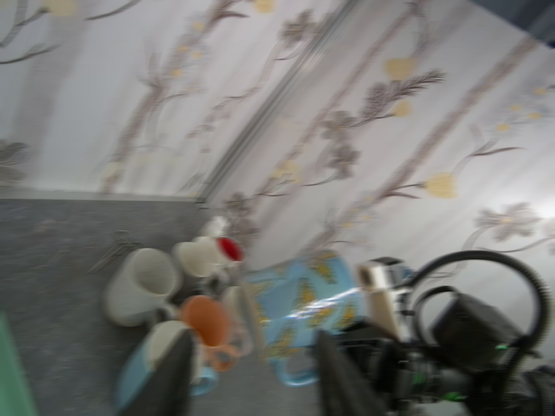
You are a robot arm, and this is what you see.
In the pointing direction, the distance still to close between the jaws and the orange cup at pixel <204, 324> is 22 cm.
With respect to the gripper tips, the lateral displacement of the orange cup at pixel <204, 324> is 9 cm to the left.
